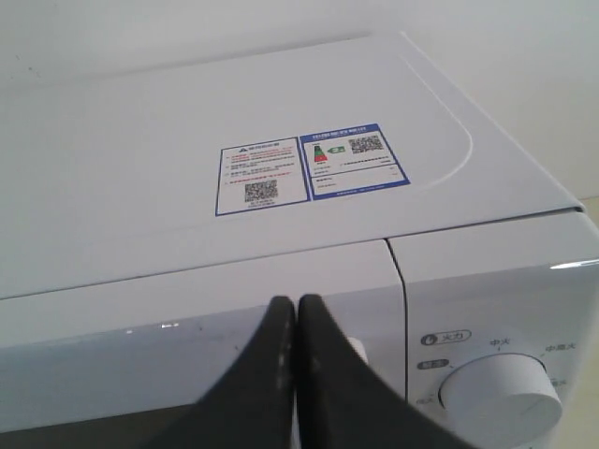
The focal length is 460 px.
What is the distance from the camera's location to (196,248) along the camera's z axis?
7.84 inches

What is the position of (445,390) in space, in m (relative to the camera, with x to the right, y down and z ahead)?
(0.062, 0.078, 0.196)

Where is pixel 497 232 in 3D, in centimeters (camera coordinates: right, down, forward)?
(7.8, 1.1, 18.1)

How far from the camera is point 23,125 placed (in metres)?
0.35

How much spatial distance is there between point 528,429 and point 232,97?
0.27 metres

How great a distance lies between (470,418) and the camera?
0.18m

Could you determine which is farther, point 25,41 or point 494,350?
point 25,41

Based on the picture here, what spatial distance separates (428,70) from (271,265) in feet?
0.68

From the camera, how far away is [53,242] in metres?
0.22

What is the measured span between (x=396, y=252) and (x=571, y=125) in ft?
1.44

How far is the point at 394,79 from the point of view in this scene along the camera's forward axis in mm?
318

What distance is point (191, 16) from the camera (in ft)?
1.37

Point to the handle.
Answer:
[357,348]

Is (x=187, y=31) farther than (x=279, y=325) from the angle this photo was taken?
Yes

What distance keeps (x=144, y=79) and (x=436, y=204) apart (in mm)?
300

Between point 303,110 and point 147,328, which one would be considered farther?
point 303,110

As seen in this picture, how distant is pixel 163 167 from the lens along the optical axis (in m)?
0.26

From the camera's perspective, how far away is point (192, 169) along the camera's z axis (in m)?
0.26
